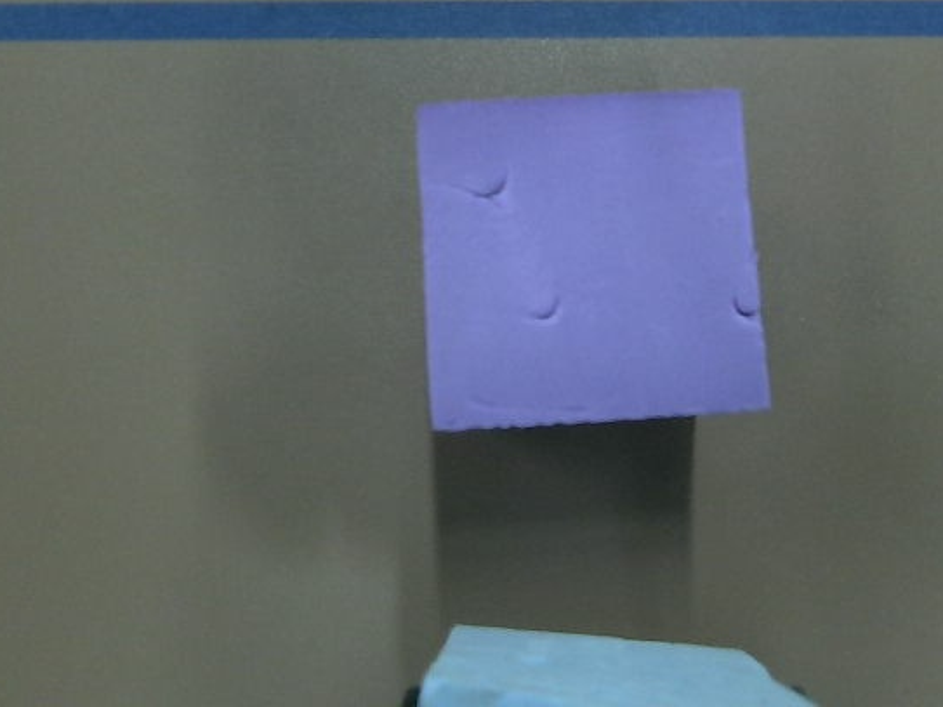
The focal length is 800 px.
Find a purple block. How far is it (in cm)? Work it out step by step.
Position in the image: (589, 254)
Edges: (424, 268), (754, 248)
Span in pixels = sqrt((754 - 424)^2 + (268 - 248)^2) = 331 px
Physical span ≈ 6.1 cm
Distance from the camera = focal length * physical span / span in pixels = 800 * 6.1 / 331 = 14.7 cm
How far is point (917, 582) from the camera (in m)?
0.203
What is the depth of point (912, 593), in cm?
20.3
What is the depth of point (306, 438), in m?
0.202
